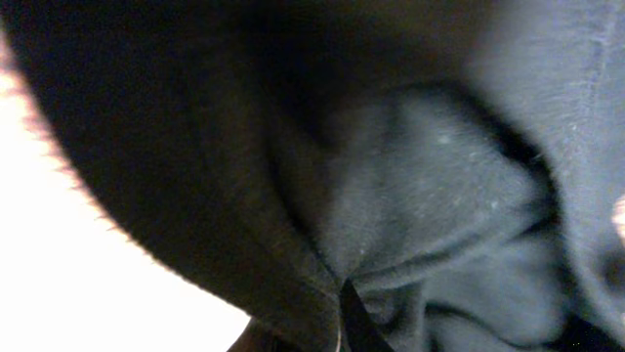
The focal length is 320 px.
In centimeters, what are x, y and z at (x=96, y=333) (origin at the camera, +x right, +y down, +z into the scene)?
(-10.4, 7.7, 15.2)

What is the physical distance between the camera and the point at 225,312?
6.35 inches

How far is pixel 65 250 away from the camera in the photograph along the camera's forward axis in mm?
137

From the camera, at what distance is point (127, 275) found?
0.146m

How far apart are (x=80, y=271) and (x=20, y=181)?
0.045m

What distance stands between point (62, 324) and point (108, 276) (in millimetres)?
34

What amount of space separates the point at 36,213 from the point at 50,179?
0.055 feet

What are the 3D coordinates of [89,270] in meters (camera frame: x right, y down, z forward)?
(-0.099, 0.043, 0.141)

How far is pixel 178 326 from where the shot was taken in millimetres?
159

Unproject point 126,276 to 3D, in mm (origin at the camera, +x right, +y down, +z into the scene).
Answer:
(-85, 47, 146)

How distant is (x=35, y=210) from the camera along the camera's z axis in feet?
0.424

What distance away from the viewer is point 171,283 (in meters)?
0.151

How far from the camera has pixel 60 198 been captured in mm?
129

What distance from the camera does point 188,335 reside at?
16.2 centimetres

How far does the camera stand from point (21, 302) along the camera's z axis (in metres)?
0.140

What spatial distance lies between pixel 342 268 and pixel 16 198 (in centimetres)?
13.6
